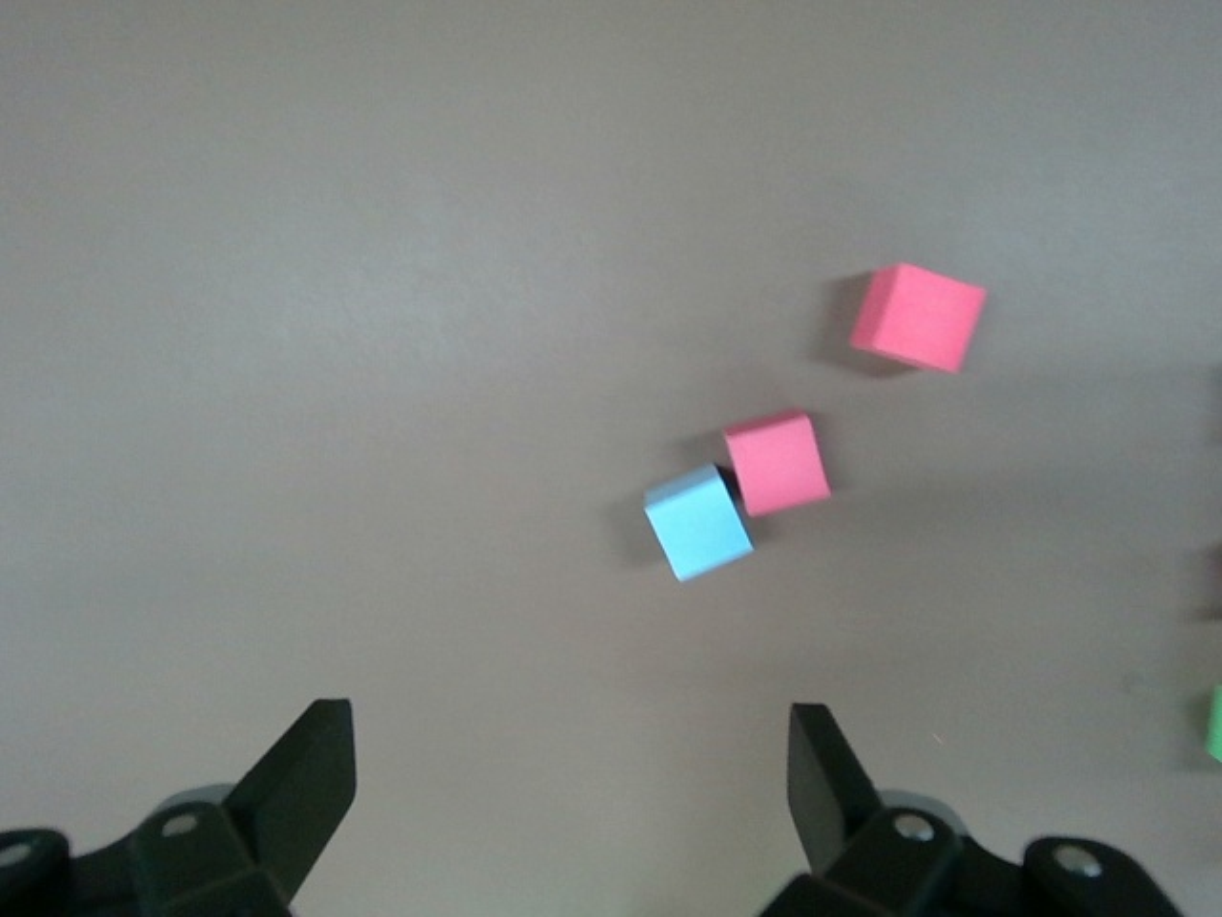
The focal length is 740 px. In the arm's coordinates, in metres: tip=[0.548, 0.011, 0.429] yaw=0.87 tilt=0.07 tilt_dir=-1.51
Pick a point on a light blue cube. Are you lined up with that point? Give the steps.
Light blue cube: pixel (694, 514)
Going straight down, the gripper lands at: (631, 470)
Error right in the picture: about 0.046 m
Error up in the picture: about -0.025 m
Picture right, in the arm's axes = (cos(yaw), sin(yaw)) = (cos(0.87), sin(0.87)) = (0.645, 0.764)
Picture up, in the arm's axes = (-sin(yaw), cos(yaw)) = (-0.764, 0.645)
Move = error right * picture right + error up * picture up = 0.046 * (0.645, 0.764) + (-0.025) * (-0.764, 0.645) = (0.049, 0.019) m
Target = tip + move = (0.548, 0.011) + (0.049, 0.019) = (0.597, 0.030) m
Length of the move = sqrt(0.049^2 + 0.019^2) = 0.053 m
Lined up (within 0.02 m)? 0.053 >= 0.02, so no
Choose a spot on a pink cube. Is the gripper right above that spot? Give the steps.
Pink cube: pixel (919, 316)
Going straight down, the gripper lands at: (631, 470)
Error right in the picture: about 0.203 m
Error up in the picture: about 0.113 m
Picture right, in the arm's axes = (cos(yaw), sin(yaw)) = (cos(0.87), sin(0.87)) = (0.645, 0.764)
Picture up, in the arm's axes = (-sin(yaw), cos(yaw)) = (-0.764, 0.645)
Move = error right * picture right + error up * picture up = 0.203 * (0.645, 0.764) + 0.113 * (-0.764, 0.645) = (0.045, 0.228) m
Target = tip + move = (0.548, 0.011) + (0.045, 0.228) = (0.593, 0.239) m
Length of the move = sqrt(0.045^2 + 0.228^2) = 0.232 m
Lined up (within 0.02 m)? 0.232 >= 0.02, so no
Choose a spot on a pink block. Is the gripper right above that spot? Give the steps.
Pink block: pixel (774, 449)
Going straight down, the gripper lands at: (631, 470)
Error right in the picture: about 0.104 m
Error up in the picture: about 0.021 m
Picture right, in the arm's axes = (cos(yaw), sin(yaw)) = (cos(0.87), sin(0.87)) = (0.645, 0.764)
Picture up, in the arm's axes = (-sin(yaw), cos(yaw)) = (-0.764, 0.645)
Move = error right * picture right + error up * picture up = 0.104 * (0.645, 0.764) + 0.021 * (-0.764, 0.645) = (0.051, 0.093) m
Target = tip + move = (0.548, 0.011) + (0.051, 0.093) = (0.599, 0.104) m
Length of the move = sqrt(0.051^2 + 0.093^2) = 0.106 m
Lined up (within 0.02 m)? 0.106 >= 0.02, so no
